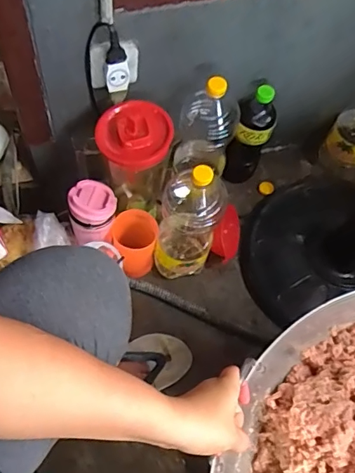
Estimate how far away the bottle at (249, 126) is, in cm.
91.3
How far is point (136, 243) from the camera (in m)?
0.855
